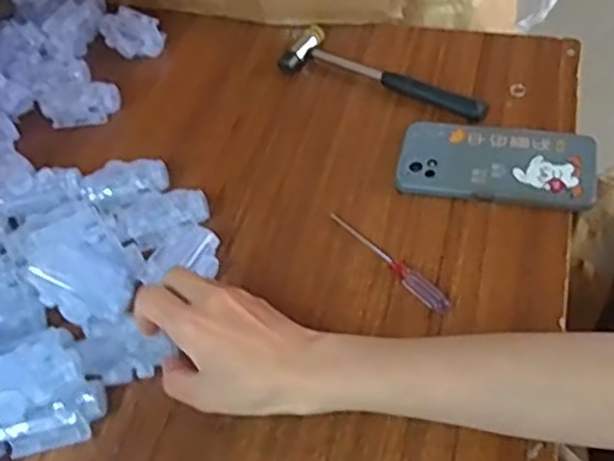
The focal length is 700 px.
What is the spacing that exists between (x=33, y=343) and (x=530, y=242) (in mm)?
369

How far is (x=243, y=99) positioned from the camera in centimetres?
67.9

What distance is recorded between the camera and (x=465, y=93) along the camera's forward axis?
64.6 centimetres

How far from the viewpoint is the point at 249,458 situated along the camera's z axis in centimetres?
48.0

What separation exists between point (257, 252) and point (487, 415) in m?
0.238

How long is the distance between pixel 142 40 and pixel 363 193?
0.985ft

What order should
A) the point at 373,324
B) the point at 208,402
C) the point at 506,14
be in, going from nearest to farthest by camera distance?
the point at 208,402
the point at 373,324
the point at 506,14

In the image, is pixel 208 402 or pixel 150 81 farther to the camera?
pixel 150 81

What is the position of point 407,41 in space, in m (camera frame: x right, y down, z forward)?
(0.102, -0.191, 0.692)

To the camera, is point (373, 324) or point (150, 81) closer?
point (373, 324)

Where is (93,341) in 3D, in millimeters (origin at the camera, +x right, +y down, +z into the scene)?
(-147, 75, 519)

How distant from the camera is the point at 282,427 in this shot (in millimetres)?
488

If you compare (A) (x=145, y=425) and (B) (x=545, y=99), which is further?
(B) (x=545, y=99)

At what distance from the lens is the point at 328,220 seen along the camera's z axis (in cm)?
58.4

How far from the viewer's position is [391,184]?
59.5 cm

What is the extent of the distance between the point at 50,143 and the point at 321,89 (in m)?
0.257

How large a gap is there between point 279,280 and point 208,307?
109mm

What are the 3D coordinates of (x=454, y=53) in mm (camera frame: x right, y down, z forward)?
(147, -176, 675)

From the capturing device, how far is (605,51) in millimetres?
1637

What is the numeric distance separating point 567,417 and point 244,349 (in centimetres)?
19.3

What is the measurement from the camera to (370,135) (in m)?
0.634

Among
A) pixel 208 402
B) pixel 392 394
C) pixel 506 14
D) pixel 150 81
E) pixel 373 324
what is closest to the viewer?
pixel 392 394

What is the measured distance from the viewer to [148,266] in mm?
555
